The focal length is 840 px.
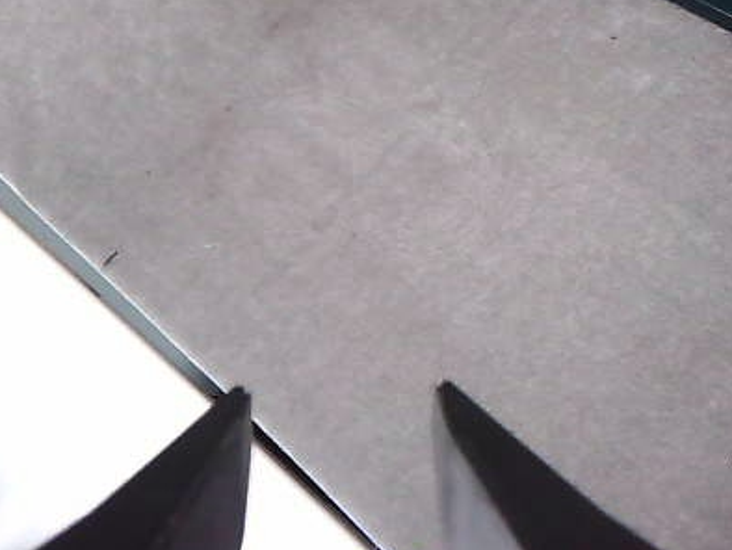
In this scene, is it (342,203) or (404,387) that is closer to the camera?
(404,387)

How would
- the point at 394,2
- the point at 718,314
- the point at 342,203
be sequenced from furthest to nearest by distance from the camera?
the point at 394,2
the point at 342,203
the point at 718,314

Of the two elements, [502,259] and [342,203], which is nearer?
[502,259]

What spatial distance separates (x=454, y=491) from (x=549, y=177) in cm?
26.3

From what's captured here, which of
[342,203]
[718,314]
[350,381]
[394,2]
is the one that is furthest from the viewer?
[394,2]

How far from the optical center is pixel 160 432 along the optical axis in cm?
35.5

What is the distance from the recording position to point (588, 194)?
0.347m

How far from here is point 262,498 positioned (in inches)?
13.34

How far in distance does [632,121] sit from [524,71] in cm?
5.2

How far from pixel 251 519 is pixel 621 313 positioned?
0.542 feet

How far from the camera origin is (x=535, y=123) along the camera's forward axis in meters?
0.362

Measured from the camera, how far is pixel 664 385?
0.318 metres

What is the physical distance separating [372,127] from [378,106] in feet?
0.035

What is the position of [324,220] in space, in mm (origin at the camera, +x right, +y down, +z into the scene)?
(-19, -24, 370)

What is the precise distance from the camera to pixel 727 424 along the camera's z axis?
309 millimetres

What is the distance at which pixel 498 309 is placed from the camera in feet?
1.117

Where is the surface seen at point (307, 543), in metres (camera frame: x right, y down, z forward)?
(-0.023, 0.103, 0.330)

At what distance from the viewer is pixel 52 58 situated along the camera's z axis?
0.436m

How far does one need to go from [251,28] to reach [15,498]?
0.242 m

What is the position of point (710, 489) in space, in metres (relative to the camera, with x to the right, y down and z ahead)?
(0.120, 0.074, 0.304)

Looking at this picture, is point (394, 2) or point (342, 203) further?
point (394, 2)

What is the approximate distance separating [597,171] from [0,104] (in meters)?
0.305

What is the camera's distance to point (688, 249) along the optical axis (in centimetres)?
33.1
